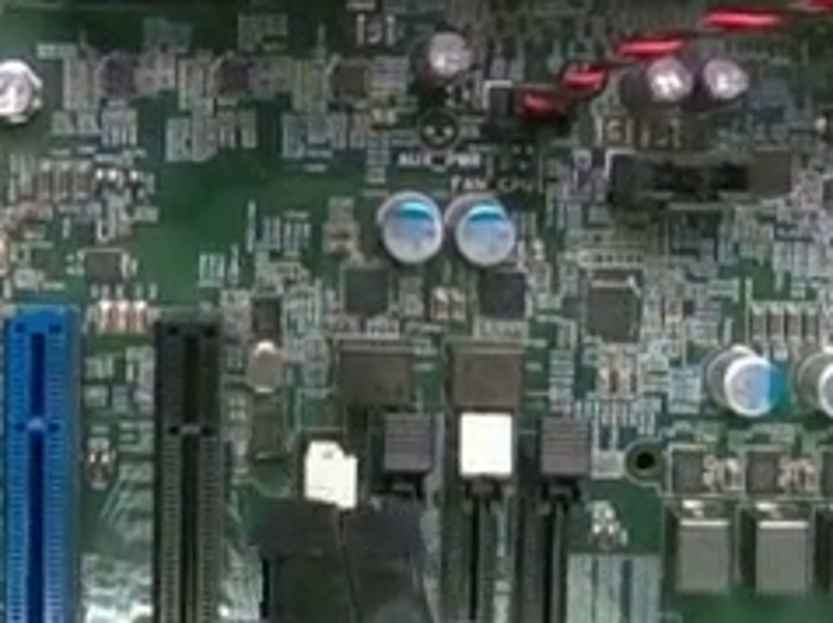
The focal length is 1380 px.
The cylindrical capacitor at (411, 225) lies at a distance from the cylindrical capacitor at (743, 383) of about 0.049 meters.
